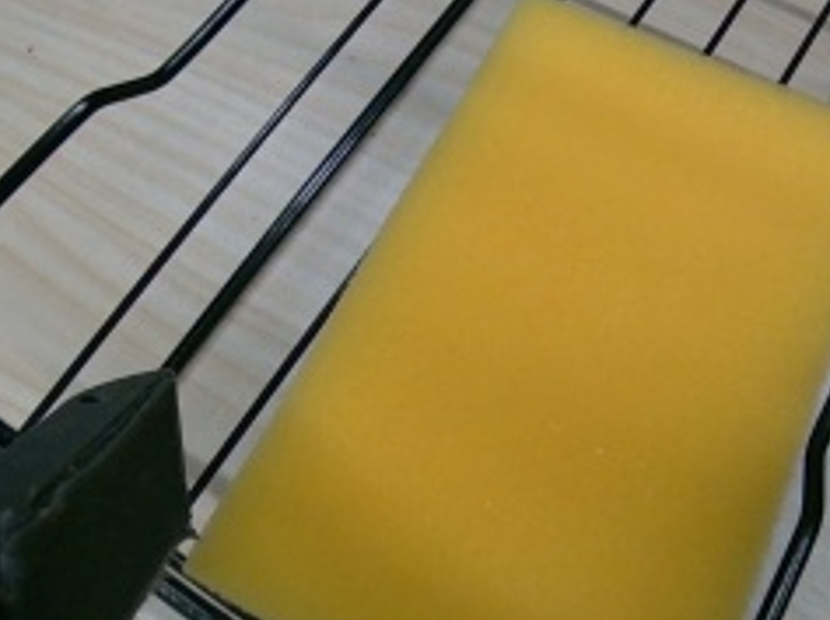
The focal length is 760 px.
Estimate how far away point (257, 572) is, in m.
0.102
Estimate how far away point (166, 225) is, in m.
0.199
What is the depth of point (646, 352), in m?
0.110
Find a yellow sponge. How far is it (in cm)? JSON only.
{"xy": [492, 520], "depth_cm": 10.3}
